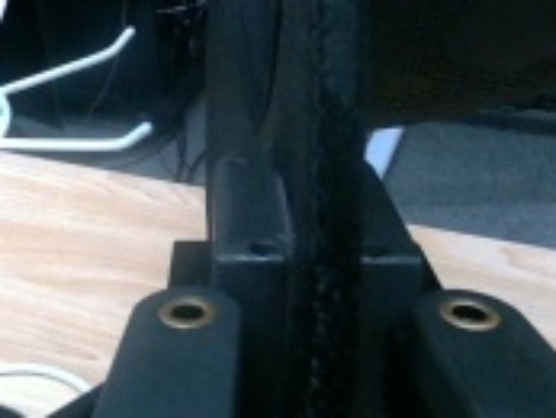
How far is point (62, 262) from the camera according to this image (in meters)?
0.492

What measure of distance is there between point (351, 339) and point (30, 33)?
5.955ft

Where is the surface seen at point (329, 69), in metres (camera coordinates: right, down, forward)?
(0.004, -0.012, 0.062)

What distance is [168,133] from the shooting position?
1.858m

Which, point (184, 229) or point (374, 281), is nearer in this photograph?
point (374, 281)

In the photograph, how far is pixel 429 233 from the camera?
1.707 ft

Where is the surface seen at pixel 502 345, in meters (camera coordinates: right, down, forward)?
(0.022, 0.013, 0.072)

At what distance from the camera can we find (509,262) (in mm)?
495

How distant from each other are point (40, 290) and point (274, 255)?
1.383 feet

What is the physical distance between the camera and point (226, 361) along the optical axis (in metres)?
0.067

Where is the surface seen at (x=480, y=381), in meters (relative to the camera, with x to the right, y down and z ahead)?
(0.018, 0.016, 0.067)

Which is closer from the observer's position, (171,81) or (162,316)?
(162,316)

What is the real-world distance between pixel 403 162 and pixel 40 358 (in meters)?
1.449

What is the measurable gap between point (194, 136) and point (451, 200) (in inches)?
26.36

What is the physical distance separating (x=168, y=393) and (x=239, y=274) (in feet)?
0.068

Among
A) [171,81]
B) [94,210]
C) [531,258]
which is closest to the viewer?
[531,258]

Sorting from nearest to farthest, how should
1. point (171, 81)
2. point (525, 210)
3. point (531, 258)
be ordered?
1. point (531, 258)
2. point (525, 210)
3. point (171, 81)

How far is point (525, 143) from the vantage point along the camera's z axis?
6.073ft

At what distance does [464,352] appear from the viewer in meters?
0.071

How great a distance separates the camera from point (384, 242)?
84 millimetres

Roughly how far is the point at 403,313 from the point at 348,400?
0.013 meters

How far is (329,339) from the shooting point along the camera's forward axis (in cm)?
7.1
